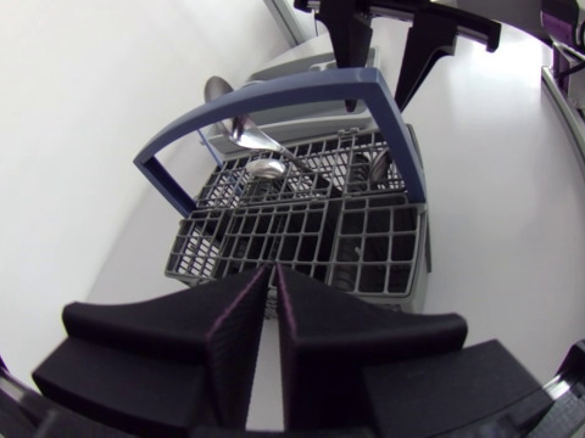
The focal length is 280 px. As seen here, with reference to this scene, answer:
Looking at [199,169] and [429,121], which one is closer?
[429,121]

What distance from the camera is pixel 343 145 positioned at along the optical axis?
0.223 metres

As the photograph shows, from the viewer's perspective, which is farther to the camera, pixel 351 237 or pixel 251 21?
pixel 251 21

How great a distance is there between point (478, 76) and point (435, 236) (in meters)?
0.334

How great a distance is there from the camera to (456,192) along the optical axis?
278 mm

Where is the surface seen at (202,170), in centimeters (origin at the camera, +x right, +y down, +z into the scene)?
(-19.8, -10.5, 58.1)

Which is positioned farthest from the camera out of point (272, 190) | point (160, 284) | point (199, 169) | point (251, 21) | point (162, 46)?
point (251, 21)

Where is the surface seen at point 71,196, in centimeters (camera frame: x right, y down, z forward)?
(-52.4, -4.3, 50.1)

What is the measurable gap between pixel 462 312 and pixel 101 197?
739 millimetres

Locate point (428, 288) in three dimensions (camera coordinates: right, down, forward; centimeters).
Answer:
(13.1, 6.9, 23.9)

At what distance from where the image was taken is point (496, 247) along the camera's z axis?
22.2 cm

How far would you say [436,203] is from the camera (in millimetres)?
285

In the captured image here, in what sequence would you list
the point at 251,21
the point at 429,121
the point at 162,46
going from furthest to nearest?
the point at 251,21
the point at 162,46
the point at 429,121

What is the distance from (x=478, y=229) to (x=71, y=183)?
769 mm

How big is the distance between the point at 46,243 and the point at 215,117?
613 mm

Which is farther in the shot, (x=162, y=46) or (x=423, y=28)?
(x=162, y=46)

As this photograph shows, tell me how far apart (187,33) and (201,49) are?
0.081 metres

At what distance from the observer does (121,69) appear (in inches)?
22.18

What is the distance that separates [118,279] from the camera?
0.501m

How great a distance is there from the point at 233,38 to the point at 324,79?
40.95 inches

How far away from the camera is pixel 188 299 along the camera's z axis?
61 mm

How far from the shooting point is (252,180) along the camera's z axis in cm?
25.2

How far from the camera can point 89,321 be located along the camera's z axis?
0.120 ft
